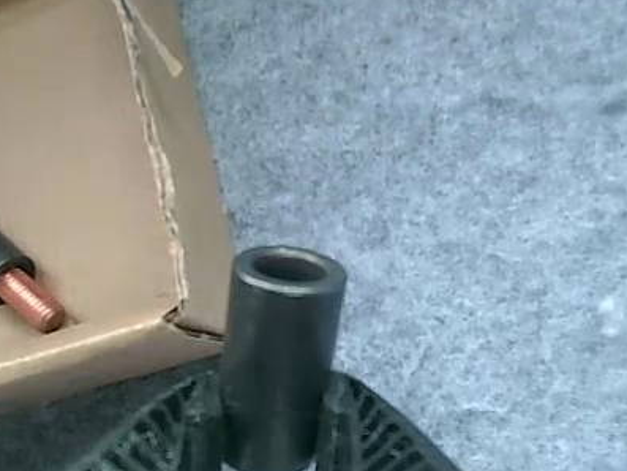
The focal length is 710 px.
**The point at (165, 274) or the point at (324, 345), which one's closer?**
the point at (324, 345)

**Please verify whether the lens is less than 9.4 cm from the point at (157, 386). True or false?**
false

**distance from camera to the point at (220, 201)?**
about 20.2 cm

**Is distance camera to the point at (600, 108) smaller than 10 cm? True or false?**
false

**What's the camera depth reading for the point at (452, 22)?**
about 20.2 cm

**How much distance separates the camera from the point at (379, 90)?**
about 20.4 cm

